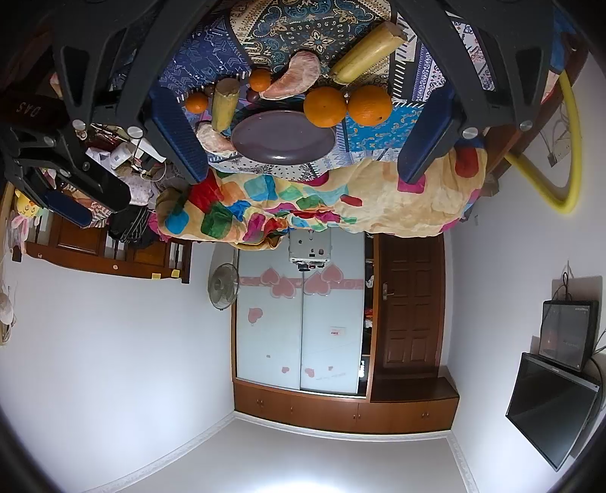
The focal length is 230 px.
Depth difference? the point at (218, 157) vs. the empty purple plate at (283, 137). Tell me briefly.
That's about 0.07m.
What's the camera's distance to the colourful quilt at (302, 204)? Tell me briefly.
It's 0.91m away.
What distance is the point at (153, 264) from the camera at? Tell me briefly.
Somewhere near 1.44m.
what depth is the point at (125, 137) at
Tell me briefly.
About 0.59m from the camera.
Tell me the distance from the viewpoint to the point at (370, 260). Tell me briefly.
Looks like 2.24m.
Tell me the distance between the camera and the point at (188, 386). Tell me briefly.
Estimated at 1.66m.
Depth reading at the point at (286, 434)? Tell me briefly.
Estimated at 1.98m.
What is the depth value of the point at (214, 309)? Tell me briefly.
That's 2.20m.
